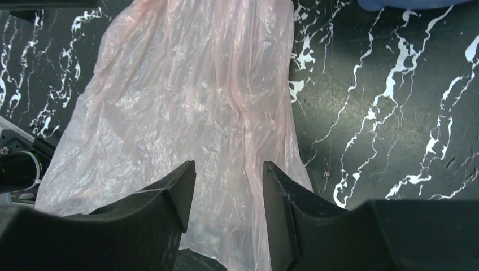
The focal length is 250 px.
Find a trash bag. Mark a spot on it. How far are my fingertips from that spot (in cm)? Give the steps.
Where the fingertips would meet: pixel (227, 167), depth ≈ 14.9 cm
Trash bag: pixel (185, 100), depth ≈ 32.4 cm
Forward = object depth − fingertip depth = 32.4 − 14.9 = 17.5 cm
Right of the fingertips ≈ -6.4 cm
Down from the fingertips ≈ -6.8 cm
Distance = √(forward² + right² + down²) = √(17.5² + (-6.4)² + (-6.8)²) = 19.8 cm
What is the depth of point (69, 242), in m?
0.043
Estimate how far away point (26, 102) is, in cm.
43.0
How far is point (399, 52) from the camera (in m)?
0.258
